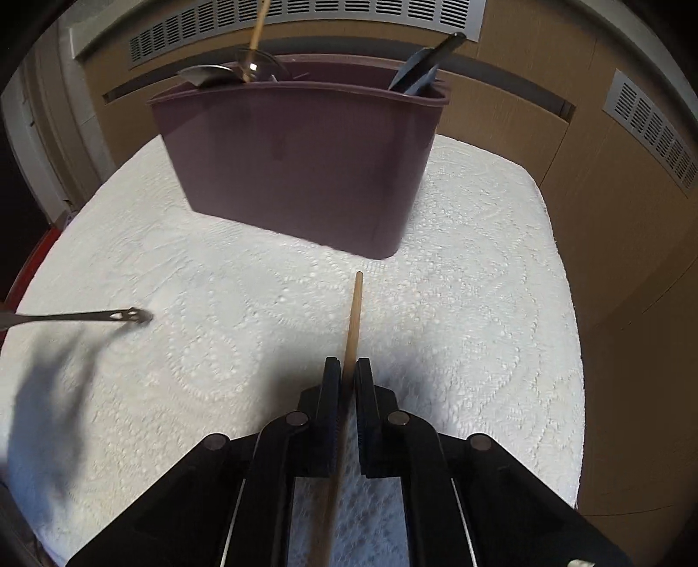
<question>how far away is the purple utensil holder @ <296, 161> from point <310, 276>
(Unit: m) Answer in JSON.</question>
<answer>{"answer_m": 0.068}</answer>
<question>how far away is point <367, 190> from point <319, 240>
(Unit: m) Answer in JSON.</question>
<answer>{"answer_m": 0.054}</answer>
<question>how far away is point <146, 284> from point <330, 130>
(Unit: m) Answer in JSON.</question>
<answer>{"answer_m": 0.156}</answer>
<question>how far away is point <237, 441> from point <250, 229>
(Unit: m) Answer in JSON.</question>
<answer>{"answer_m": 0.147}</answer>
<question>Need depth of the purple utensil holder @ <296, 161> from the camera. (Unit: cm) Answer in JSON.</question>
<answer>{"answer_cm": 12.3}</answer>
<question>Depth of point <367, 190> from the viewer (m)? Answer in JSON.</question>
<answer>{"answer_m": 0.127}</answer>
